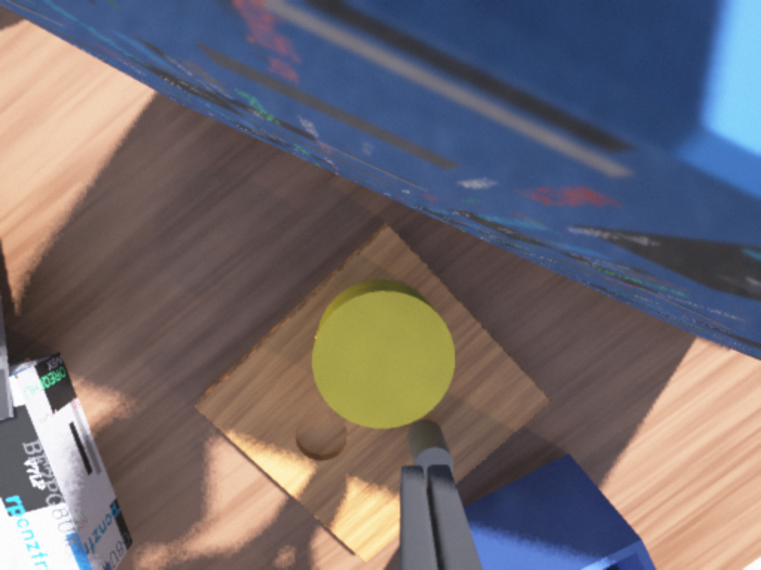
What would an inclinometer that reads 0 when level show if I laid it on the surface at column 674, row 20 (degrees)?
0
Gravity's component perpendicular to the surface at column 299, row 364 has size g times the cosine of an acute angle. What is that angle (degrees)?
0
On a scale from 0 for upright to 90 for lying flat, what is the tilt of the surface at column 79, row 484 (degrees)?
0
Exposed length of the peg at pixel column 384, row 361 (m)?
0.020
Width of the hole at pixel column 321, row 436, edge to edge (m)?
0.017
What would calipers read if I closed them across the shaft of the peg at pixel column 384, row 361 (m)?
0.040
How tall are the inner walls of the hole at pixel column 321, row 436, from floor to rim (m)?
0.004
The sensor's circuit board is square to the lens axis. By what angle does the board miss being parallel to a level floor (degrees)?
10
